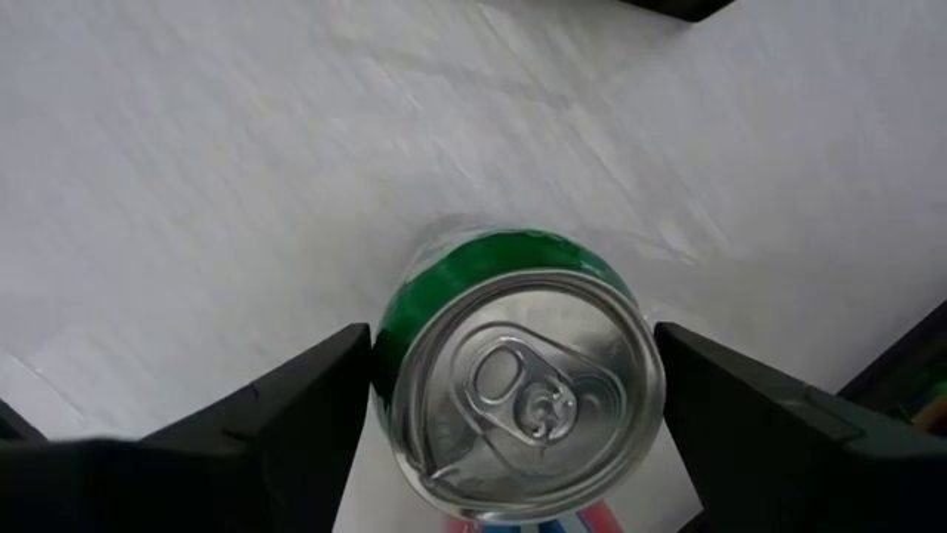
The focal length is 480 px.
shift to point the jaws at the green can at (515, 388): left by 0.2 cm, then down by 0.2 cm
